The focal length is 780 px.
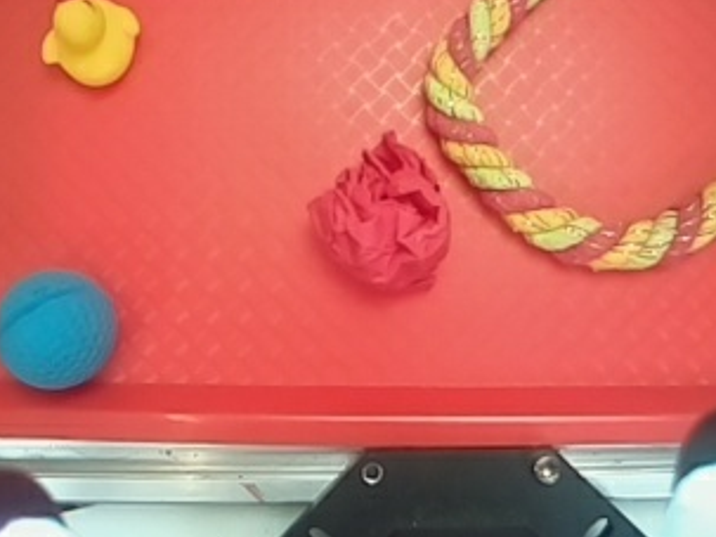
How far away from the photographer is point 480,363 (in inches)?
11.18

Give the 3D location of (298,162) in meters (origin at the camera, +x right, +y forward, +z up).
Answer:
(-0.022, 0.287, 0.039)

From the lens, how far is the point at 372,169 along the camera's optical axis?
0.262m

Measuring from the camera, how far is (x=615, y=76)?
0.285 meters

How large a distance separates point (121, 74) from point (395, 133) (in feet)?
0.339

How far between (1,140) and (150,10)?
0.074m

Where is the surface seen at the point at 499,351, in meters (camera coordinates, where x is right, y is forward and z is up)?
(0.051, 0.284, -0.030)

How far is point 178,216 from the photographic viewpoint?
0.288 metres

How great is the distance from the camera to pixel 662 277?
28.3 cm

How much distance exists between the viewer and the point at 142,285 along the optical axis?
288 mm

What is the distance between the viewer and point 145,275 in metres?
0.288

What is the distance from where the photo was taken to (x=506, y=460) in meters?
0.267

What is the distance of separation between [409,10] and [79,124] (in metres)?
0.130

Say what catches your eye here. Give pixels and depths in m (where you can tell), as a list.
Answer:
- striped rope (457, 100)
- yellow rubber duck (88, 39): 0.271 m
- blue ball (55, 330): 0.253 m

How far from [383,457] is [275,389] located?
4.7cm
